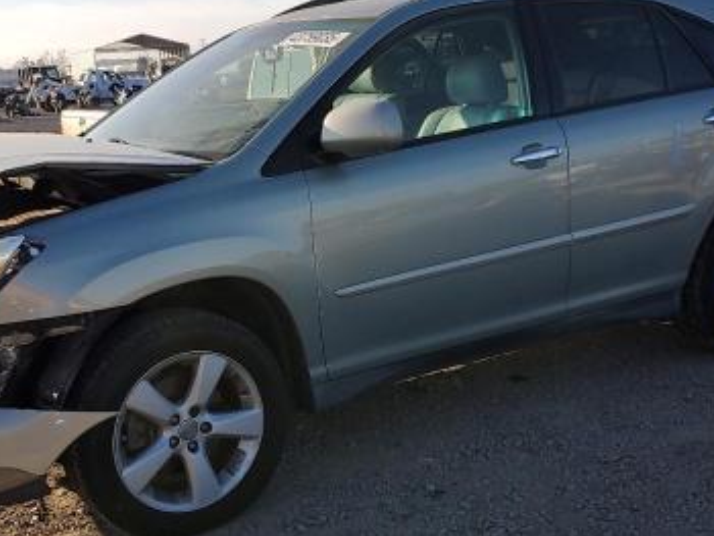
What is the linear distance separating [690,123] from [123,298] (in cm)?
275

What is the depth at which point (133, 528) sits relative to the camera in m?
3.25

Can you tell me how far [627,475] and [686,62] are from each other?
6.54 ft

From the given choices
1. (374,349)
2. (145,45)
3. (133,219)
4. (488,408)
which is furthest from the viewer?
(145,45)

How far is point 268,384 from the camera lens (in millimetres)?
3433

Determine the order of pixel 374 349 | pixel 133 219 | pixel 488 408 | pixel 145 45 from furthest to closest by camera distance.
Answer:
pixel 145 45
pixel 488 408
pixel 374 349
pixel 133 219

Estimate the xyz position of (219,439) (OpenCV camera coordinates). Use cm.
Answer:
(-47, 59, 343)

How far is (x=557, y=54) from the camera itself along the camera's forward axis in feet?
14.1

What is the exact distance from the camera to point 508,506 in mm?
3595

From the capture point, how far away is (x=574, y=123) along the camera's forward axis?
13.8 feet

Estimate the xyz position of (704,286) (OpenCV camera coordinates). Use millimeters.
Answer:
(1616, 86, 4768)

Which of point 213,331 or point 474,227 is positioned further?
point 474,227

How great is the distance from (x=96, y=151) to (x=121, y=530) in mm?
1309

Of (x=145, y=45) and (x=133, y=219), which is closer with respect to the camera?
(x=133, y=219)

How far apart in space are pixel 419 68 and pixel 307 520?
1.79 metres

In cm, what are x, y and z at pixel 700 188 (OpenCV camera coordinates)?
(154, -36, 459)

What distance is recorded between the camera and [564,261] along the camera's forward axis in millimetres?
4198

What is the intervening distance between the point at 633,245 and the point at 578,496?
4.15 ft

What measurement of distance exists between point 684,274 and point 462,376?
1.13 meters

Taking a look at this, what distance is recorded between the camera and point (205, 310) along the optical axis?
3.37 meters

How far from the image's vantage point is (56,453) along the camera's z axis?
2970 mm

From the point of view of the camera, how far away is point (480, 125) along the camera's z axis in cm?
401

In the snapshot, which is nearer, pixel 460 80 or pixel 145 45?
pixel 460 80
